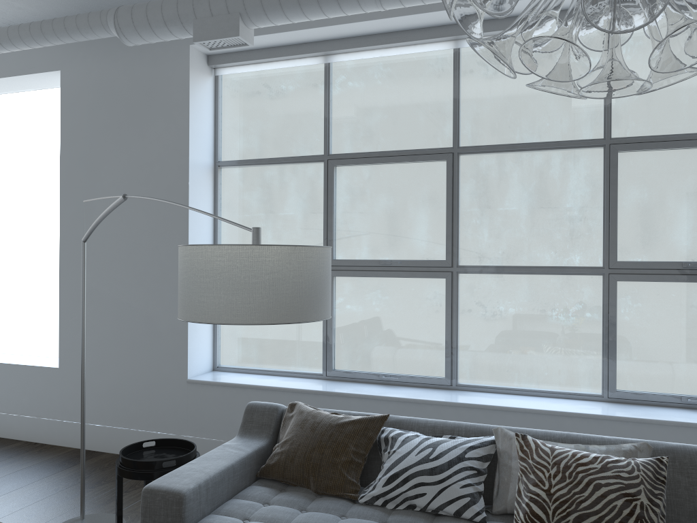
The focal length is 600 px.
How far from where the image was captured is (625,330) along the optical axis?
20.6 m

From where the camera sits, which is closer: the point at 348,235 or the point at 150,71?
the point at 150,71

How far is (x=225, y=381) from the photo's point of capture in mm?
4137

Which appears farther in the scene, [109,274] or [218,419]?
[109,274]

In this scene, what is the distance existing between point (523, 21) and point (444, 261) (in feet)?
10.1

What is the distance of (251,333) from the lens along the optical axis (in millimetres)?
15575

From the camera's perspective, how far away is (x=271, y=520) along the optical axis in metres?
2.39

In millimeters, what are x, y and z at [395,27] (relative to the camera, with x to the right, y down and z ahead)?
(305, -1506, 3887)

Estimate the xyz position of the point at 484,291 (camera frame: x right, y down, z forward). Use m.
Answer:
(4.48, 0.97, 19.80)

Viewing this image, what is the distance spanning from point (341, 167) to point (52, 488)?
14886mm

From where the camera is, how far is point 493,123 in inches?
788

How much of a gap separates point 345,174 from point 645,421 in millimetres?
15105

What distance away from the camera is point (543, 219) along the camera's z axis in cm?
2024

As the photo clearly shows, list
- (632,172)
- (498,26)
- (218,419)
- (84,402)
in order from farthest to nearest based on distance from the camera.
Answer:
(632,172)
(218,419)
(498,26)
(84,402)

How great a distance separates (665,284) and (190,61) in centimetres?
2060

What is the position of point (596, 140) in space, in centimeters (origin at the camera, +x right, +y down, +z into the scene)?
(150, -73, 364)

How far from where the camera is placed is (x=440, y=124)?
19792 mm

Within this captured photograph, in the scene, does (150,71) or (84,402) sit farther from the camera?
(150,71)

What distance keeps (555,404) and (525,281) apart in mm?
17278

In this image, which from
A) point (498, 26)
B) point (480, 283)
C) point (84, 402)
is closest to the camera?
point (84, 402)

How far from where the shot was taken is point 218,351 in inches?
432

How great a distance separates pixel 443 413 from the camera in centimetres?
362

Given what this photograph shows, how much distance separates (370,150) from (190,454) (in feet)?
54.6
